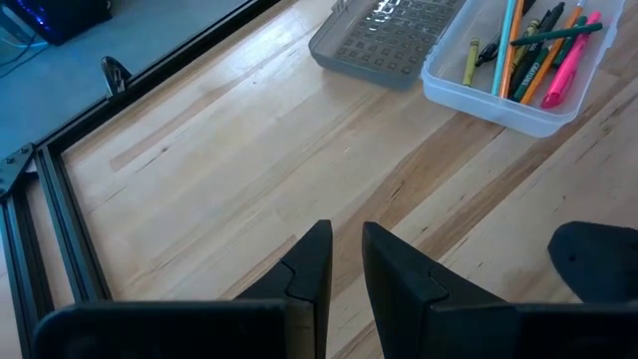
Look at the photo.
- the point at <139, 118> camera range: 41.6 cm
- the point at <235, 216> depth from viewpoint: 31.8 cm
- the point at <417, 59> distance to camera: 35.4 cm
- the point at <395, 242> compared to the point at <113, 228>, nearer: the point at <395, 242>
